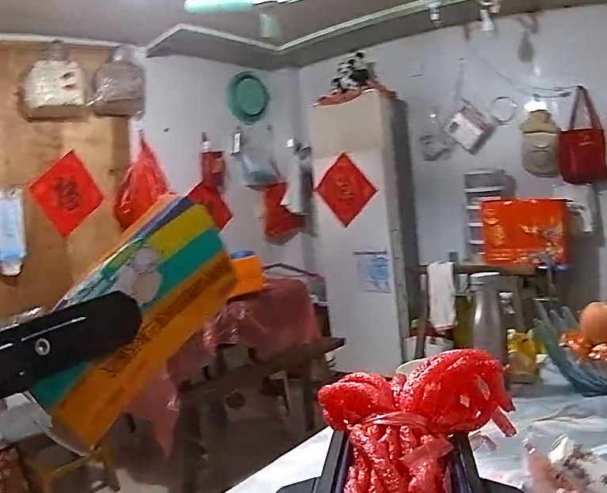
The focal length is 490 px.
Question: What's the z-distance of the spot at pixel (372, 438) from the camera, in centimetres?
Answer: 10.3 centimetres

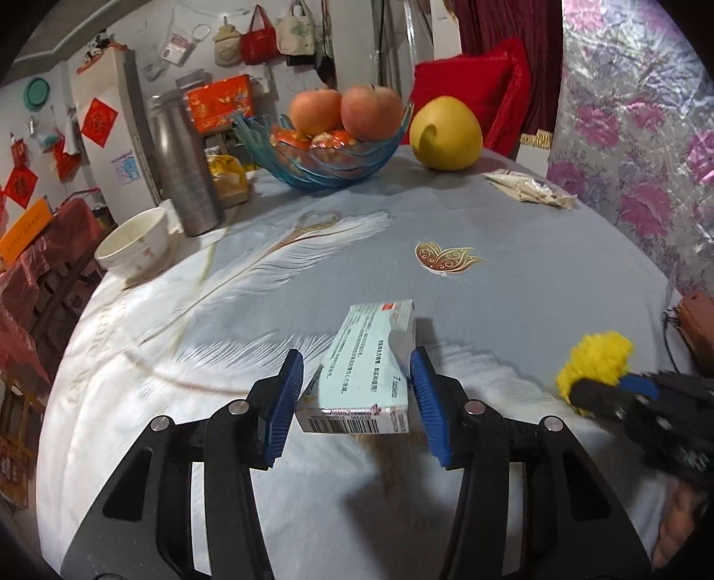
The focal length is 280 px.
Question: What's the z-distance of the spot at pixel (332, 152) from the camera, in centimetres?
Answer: 32.7 centimetres

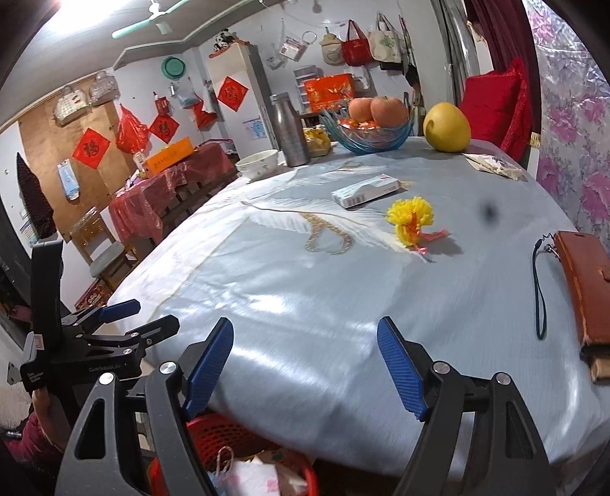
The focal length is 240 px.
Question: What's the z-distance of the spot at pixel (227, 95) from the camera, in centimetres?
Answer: 216.3 centimetres

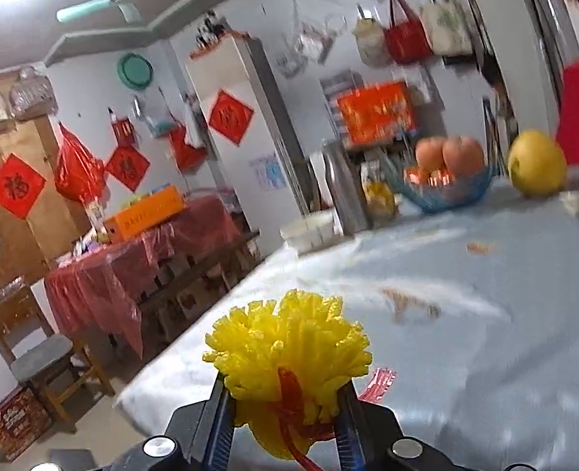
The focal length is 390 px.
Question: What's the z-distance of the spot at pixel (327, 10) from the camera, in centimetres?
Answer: 261.2 centimetres

